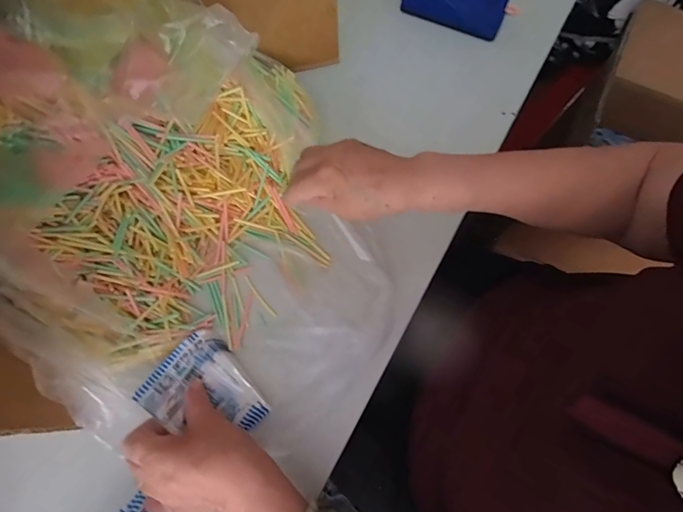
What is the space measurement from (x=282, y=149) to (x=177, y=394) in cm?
28.8

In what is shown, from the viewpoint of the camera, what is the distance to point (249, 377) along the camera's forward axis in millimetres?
407

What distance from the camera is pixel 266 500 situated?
0.314 meters

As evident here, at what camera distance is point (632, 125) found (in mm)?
740

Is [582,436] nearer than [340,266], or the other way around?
[582,436]

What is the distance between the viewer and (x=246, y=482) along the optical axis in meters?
0.317

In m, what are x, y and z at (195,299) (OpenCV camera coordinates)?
(-0.165, 0.048, 0.438)

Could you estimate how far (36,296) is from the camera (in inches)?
14.02

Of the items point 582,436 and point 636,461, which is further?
point 582,436

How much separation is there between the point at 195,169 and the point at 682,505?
0.474m

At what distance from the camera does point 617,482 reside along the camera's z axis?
0.221m

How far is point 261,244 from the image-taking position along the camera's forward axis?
46.1 centimetres

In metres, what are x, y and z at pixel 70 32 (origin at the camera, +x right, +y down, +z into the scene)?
(-0.268, -0.221, 0.373)

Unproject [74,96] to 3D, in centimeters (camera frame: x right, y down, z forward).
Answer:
(-27.0, -16.2, 38.2)

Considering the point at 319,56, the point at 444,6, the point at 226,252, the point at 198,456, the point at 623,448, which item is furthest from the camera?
the point at 444,6

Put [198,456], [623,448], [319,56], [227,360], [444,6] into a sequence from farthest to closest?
1. [444,6]
2. [319,56]
3. [227,360]
4. [198,456]
5. [623,448]

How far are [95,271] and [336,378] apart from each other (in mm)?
272

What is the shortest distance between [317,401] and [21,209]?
34.8 cm

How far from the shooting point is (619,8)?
0.710 m

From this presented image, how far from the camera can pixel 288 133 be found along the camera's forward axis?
1.504 ft

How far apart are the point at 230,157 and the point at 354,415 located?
0.323m

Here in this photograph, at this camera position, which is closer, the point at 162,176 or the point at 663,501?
the point at 663,501

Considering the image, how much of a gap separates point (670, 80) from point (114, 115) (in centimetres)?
87.4
